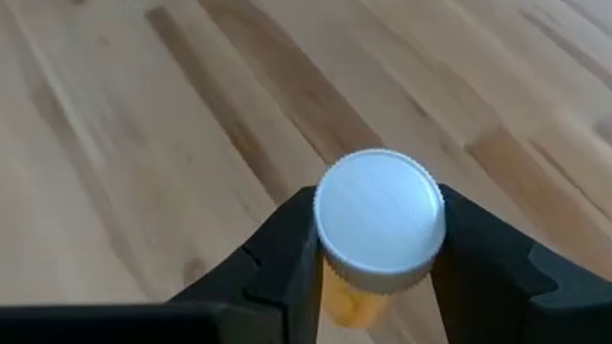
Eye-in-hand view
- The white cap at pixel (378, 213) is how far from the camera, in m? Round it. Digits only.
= 0.09
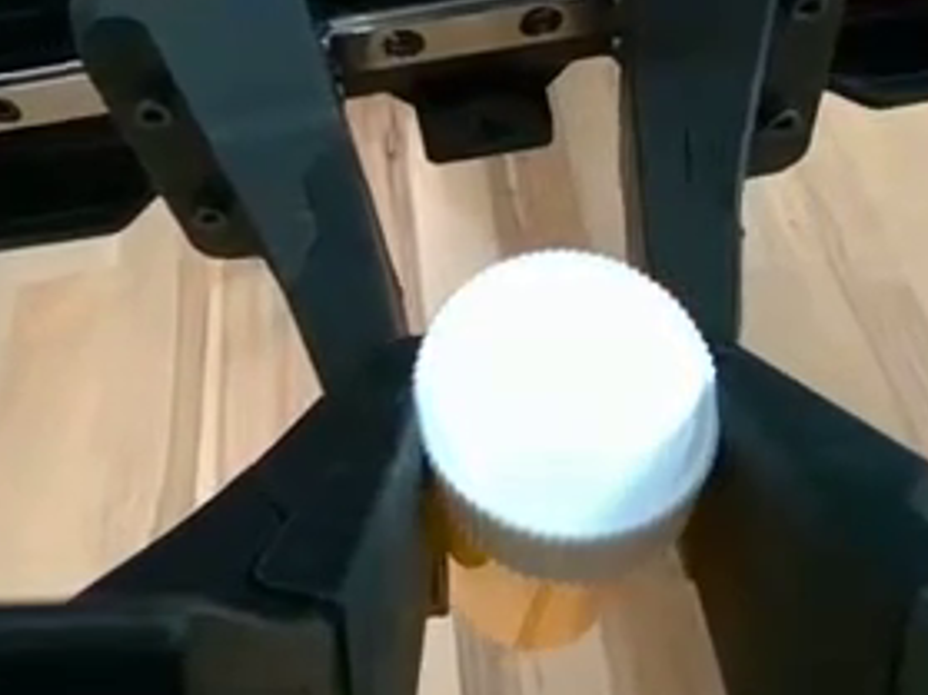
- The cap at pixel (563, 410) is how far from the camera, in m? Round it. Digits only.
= 0.09
